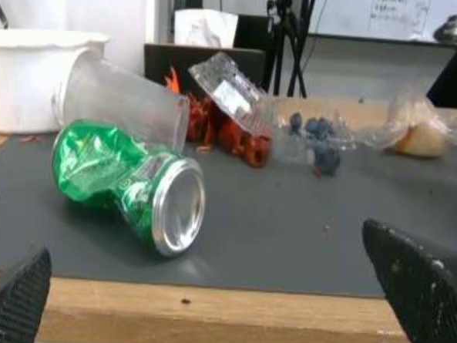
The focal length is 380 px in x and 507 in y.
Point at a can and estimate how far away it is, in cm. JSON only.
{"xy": [105, 169], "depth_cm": 31.5}
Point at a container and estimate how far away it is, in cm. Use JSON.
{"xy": [12, 72], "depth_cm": 45.2}
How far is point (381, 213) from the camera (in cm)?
35.8
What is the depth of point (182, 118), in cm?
42.8
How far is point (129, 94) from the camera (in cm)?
42.3
